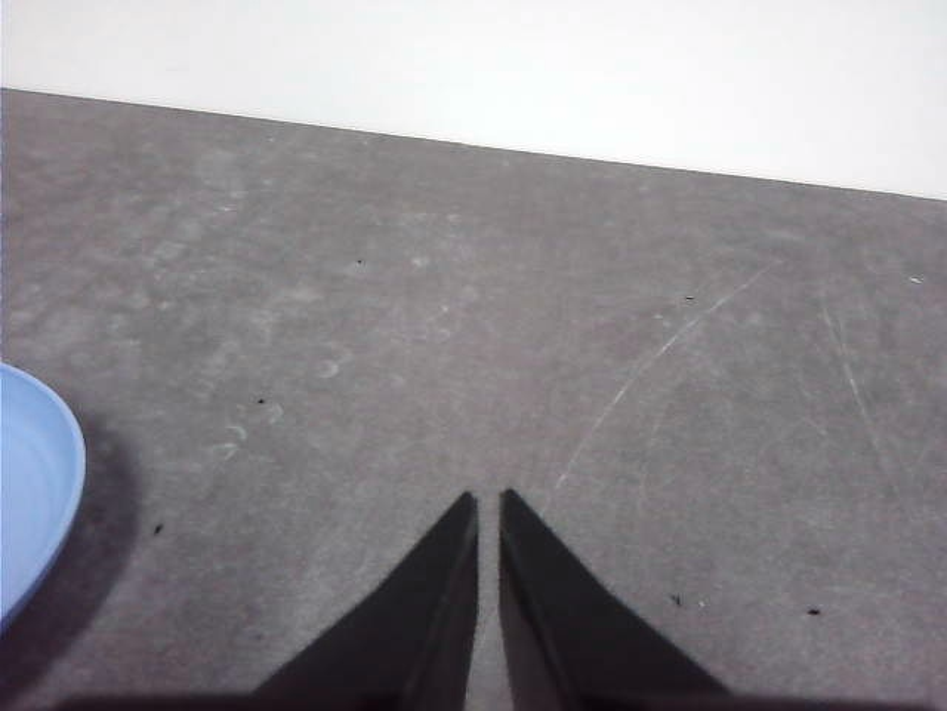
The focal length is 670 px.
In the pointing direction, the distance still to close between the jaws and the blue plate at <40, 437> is 13 centimeters.
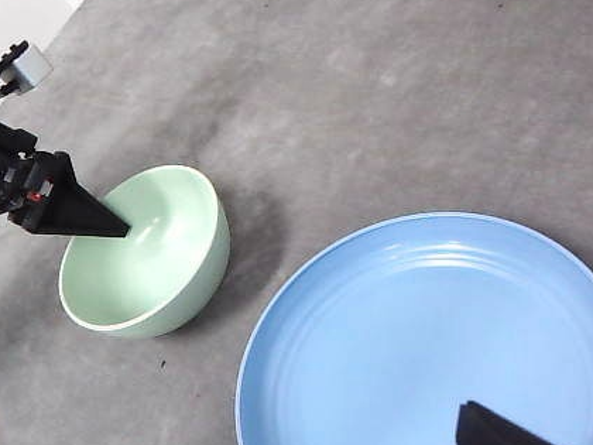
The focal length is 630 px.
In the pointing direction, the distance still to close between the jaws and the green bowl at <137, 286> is 36 centimeters.
